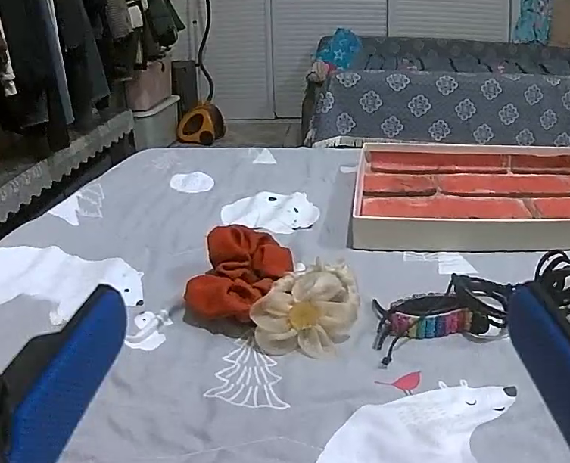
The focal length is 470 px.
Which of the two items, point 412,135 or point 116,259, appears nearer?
point 116,259

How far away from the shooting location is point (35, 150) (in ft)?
6.02

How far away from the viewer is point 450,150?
0.62 metres

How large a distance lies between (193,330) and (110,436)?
0.376 ft

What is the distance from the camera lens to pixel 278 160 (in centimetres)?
66.8

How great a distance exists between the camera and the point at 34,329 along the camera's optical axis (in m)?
0.33

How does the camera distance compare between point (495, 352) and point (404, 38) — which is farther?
point (404, 38)

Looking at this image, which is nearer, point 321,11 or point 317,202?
point 317,202

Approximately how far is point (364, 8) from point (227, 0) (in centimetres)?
109.5

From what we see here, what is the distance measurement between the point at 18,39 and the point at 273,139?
6.931ft

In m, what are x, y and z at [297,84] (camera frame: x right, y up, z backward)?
(0.098, 1.167, -3.581)

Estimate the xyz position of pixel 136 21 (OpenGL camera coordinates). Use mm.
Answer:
(-784, 1049, -2138)

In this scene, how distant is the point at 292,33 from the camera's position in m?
3.41

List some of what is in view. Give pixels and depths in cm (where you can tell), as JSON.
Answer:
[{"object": "cream flower scrunchie", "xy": [305, 310], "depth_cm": 31.8}, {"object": "rainbow bracelet", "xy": [438, 318]}, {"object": "orange scrunchie", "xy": [237, 269], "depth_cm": 36.6}, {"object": "table", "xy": [192, 439], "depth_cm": 25.0}, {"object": "tray", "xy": [503, 234], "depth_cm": 41.0}]

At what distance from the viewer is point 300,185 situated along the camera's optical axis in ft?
1.93

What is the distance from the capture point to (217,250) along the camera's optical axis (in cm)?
37.0

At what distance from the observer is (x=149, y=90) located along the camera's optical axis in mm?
2856

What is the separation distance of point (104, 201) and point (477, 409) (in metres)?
0.47
